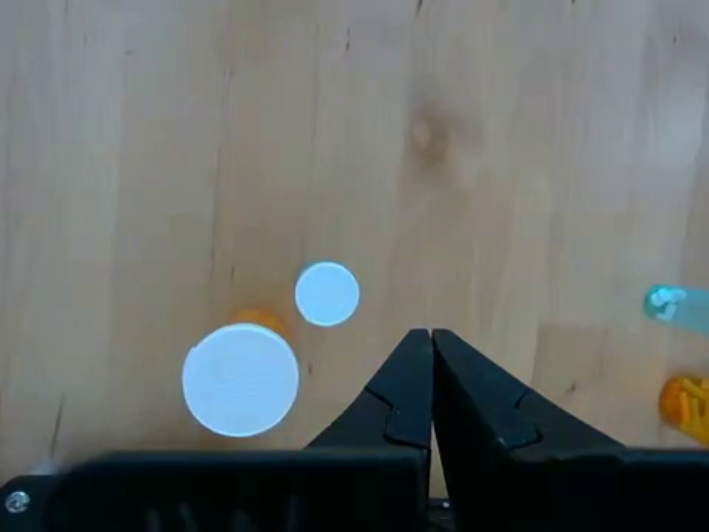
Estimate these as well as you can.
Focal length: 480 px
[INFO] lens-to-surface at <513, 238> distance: 11 inches
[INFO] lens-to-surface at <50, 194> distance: 9 inches
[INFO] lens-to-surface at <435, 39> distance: 10 inches
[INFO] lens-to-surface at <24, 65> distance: 9 inches
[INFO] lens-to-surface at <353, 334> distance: 10 inches
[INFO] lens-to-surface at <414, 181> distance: 10 inches
